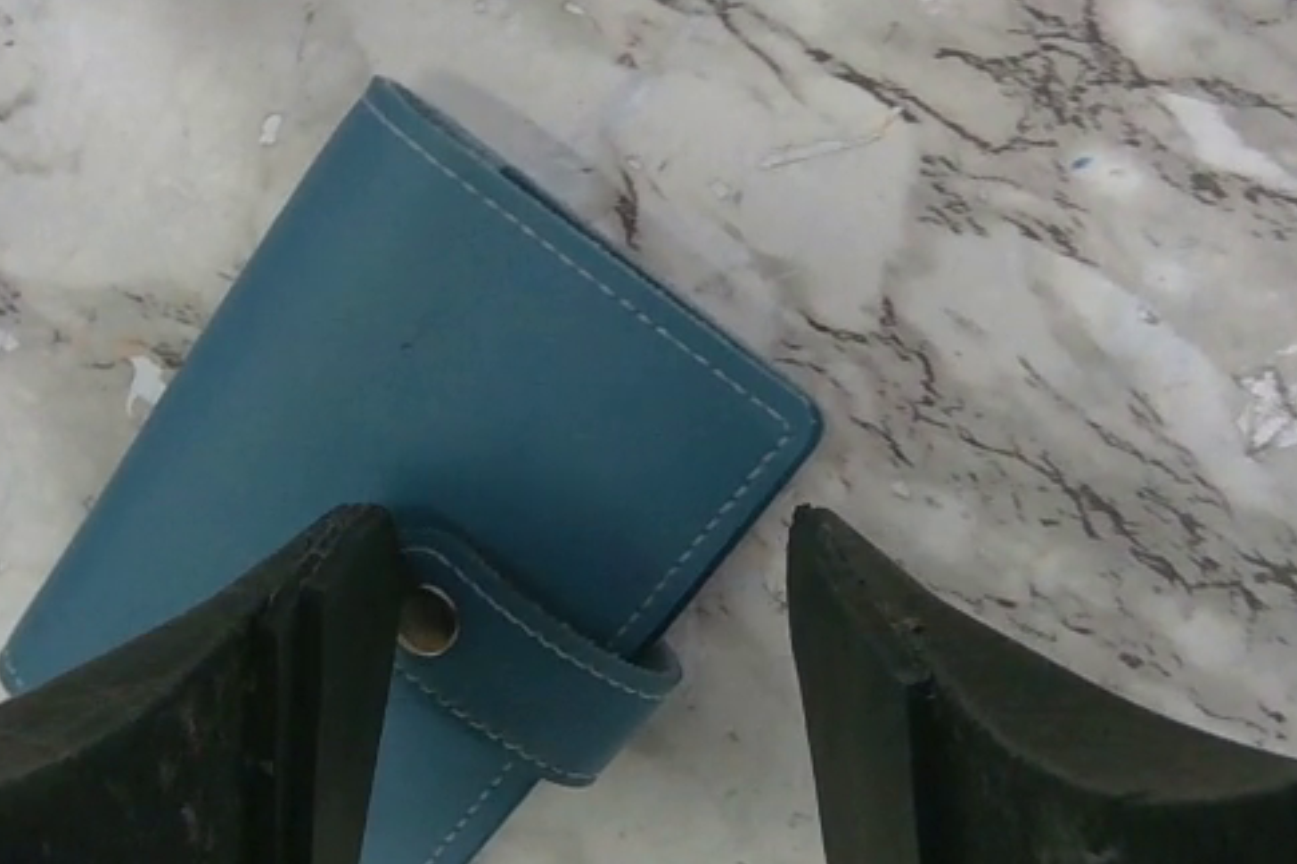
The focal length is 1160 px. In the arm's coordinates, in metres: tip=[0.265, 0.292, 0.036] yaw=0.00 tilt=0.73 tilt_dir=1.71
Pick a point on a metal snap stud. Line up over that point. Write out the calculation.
Metal snap stud: pixel (426, 611)
Going straight down, the gripper lands at: (591, 522)
Error right in the image ≈ -0.021 m
Error up in the image ≈ -0.011 m
Image right, in the arm's axes = (cos(yaw), sin(yaw)) = (cos(0.00), sin(0.00)) = (1.000, 0.000)
Image up, in the arm's axes = (-sin(yaw), cos(yaw)) = (0.000, 1.000)
Move = error right × image right + error up × image up = -0.021 × (1.000, 0.000) + (-0.011) × (0.000, 1.000) = (-0.021, -0.011) m
Target = tip + move = (0.265, 0.292) + (-0.021, -0.011) = (0.244, 0.281) m
Length of the move = √((-0.021)² + (-0.011)²) = 0.024 m
Lined up to begin with (within 0.02 m)? 0.024 ≥ 0.02, so no
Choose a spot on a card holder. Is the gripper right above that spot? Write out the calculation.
Card holder: pixel (450, 370)
Going straight down, the gripper lands at: (591, 522)
Error right in the image ≈ -0.018 m
Error up in the image ≈ 0.020 m
Image right, in the arm's axes = (cos(yaw), sin(yaw)) = (cos(0.00), sin(0.00)) = (1.000, 0.000)
Image up, in the arm's axes = (-sin(yaw), cos(yaw)) = (0.000, 1.000)
Move = error right × image right + error up × image up = -0.018 × (1.000, 0.000) + 0.020 × (0.000, 1.000) = (-0.018, 0.020) m
Target = tip + move = (0.265, 0.292) + (-0.018, 0.020) = (0.247, 0.312) m
Length of the move = √((-0.018)² + 0.020²) = 0.027 m
Lined up (within 0.02 m)? 0.027 ≥ 0.02, so no
